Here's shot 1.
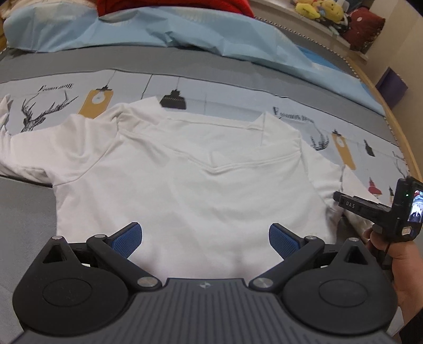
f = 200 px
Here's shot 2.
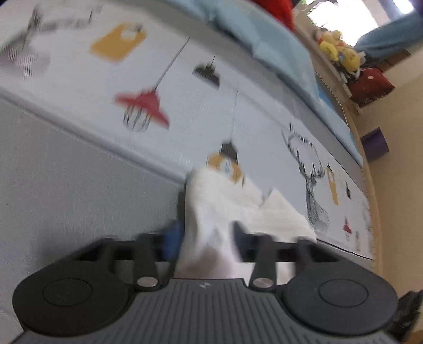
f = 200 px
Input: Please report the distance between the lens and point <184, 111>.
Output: Approximately 26.0 cm.
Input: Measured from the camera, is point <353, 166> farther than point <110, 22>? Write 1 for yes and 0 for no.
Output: 1
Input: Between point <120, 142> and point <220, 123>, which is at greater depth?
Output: Point <220, 123> is farther.
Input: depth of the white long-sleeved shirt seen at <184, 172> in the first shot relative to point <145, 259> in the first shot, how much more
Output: Estimated 7.9 cm.
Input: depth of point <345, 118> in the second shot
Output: About 107.0 cm from the camera.
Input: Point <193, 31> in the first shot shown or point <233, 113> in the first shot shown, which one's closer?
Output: Point <233, 113> in the first shot shown, I think.
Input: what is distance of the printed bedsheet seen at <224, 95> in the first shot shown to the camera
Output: Close to 42.4 cm.
